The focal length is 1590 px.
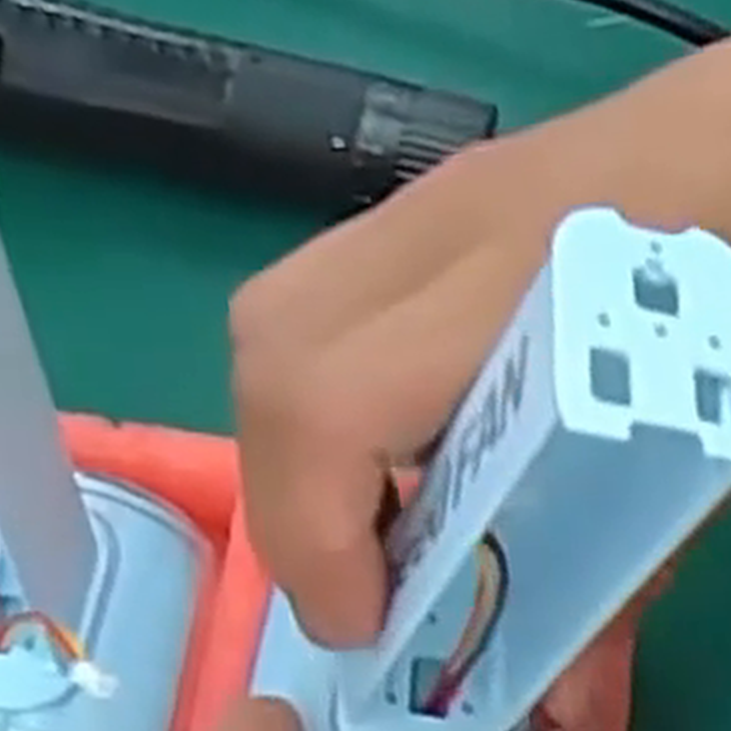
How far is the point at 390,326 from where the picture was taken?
219mm

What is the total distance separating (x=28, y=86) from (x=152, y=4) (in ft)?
0.28

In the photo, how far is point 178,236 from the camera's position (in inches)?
15.46

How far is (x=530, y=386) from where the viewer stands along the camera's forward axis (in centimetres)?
18.6

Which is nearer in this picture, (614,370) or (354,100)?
(614,370)

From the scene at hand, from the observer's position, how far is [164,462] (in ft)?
1.02

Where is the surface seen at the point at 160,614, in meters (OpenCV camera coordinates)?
(-0.036, 0.044, 0.279)

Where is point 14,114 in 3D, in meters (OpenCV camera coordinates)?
(-0.085, -0.061, 0.391)

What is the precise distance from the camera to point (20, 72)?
1.258 feet

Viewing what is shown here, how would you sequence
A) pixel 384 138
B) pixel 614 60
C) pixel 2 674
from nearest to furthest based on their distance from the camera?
1. pixel 2 674
2. pixel 384 138
3. pixel 614 60

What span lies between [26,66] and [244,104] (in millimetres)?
54

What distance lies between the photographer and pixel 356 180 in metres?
0.37

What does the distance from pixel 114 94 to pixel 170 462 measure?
112mm

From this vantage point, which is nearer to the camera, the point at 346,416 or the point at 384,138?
the point at 346,416

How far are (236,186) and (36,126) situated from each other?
5.2cm

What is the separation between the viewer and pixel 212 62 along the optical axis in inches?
15.11

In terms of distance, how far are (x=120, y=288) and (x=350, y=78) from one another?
0.255 ft

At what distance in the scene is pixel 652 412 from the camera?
0.573ft

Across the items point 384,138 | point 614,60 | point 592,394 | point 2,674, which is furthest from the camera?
point 614,60

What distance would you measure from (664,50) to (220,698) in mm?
225

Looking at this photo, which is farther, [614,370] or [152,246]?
[152,246]

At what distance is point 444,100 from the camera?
0.38 meters

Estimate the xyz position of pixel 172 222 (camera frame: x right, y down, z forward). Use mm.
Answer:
(-47, -35, 393)
